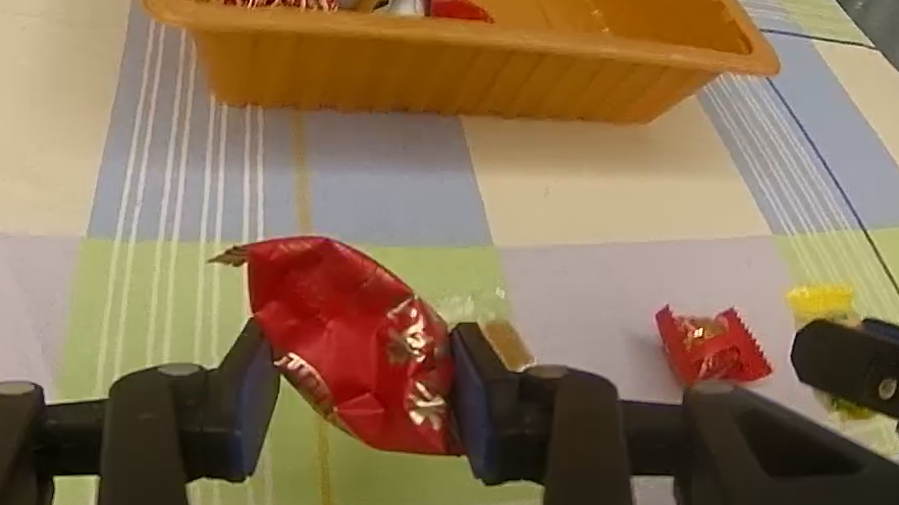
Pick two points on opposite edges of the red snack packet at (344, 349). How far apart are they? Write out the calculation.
Physical size: about 2.9 cm
Edge pixels: (300, 391), (410, 289)
Apparent size = sqrt((410 - 300)^2 + (391 - 289)^2) = 150 px
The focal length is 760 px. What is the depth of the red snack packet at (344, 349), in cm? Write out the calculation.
Distance from the camera = focal length * physical size / apparent size = 760 * 2.9 / 150 = 14.7 cm
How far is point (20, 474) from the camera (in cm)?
7.7
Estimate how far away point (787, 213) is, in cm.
33.6
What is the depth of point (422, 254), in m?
0.276
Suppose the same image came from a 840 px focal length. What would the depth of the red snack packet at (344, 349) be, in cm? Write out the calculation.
Distance from the camera = focal length * physical size / apparent size = 840 * 2.9 / 150 = 16.2 cm
